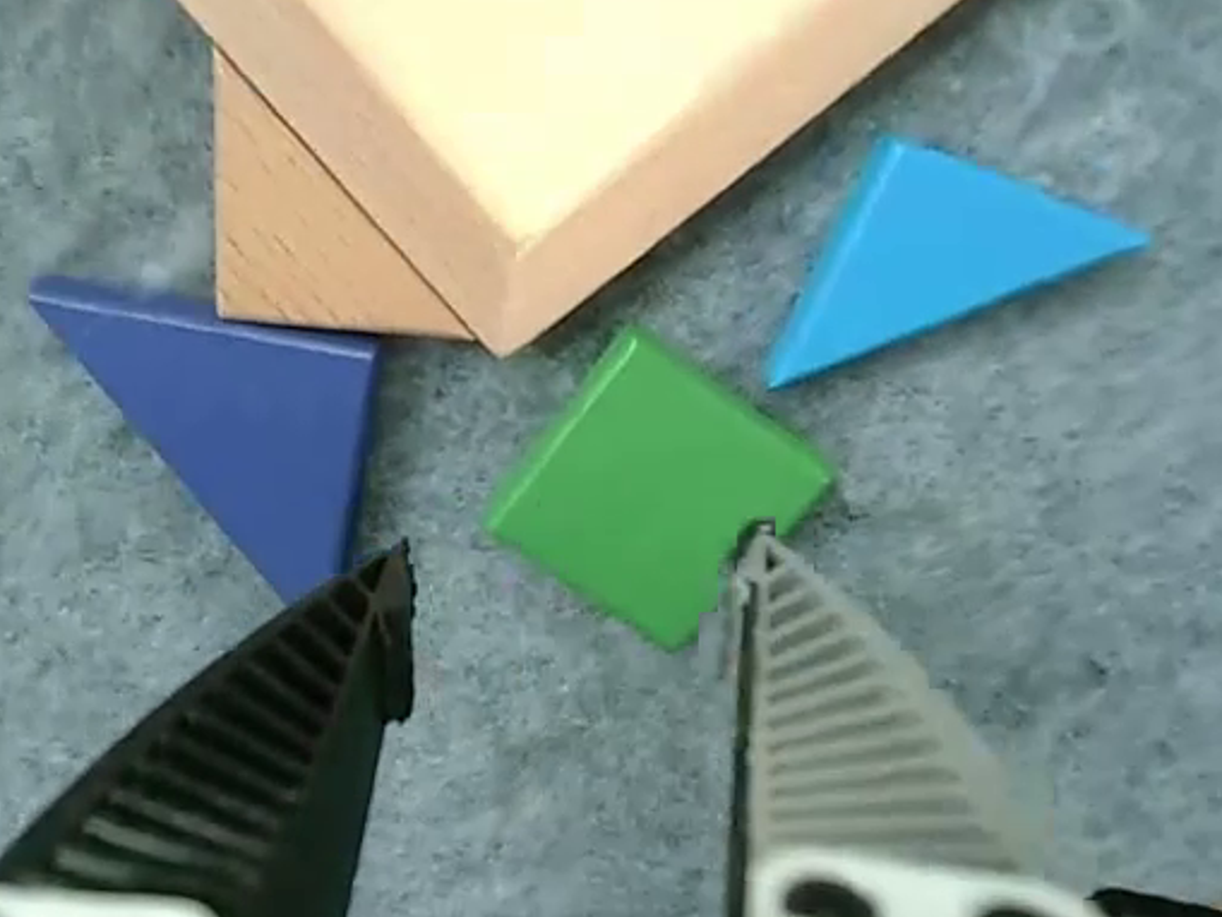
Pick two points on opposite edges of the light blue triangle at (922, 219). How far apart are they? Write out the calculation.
Real size: about 2.3 cm
Edge pixels: (892, 141), (959, 315)
Size in the image = sqrt((959 - 892)^2 + (315 - 141)^2) = 186 px
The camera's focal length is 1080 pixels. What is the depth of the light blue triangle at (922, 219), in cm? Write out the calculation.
Depth = focal length * real size / size in the image = 1080 * 2.3 / 186 = 13.4 cm
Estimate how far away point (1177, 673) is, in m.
0.161
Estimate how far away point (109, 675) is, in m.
0.174
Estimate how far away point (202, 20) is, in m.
0.130
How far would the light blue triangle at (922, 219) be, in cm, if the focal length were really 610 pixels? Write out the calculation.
Depth = focal length * real size / size in the image = 610 * 2.3 / 186 = 7.5 cm
